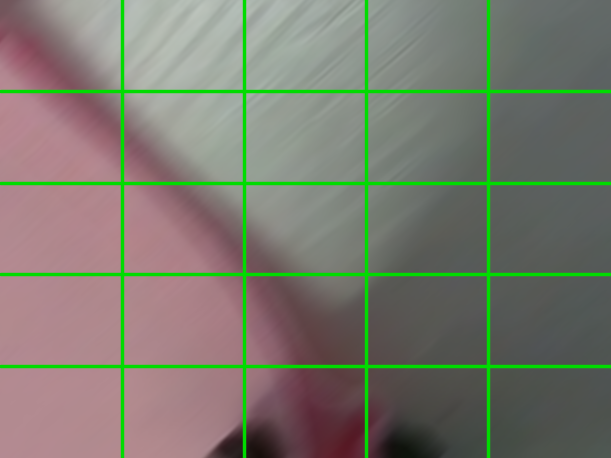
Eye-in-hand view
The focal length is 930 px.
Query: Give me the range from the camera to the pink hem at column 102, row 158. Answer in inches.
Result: 5.2
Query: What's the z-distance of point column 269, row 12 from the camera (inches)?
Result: 4.6
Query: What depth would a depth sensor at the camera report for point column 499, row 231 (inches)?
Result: 4.8
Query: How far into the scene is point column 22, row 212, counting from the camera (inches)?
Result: 5.6
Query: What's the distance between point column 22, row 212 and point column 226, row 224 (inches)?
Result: 1.3
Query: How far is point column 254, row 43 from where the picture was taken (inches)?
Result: 4.7
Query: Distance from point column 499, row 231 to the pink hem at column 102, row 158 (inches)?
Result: 2.2
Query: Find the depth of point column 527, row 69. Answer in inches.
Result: 4.4
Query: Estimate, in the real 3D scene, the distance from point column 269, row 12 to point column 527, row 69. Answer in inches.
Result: 1.3
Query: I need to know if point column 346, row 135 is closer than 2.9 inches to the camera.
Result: no
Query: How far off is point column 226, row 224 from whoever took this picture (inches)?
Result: 5.3
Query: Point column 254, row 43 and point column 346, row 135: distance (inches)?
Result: 0.6
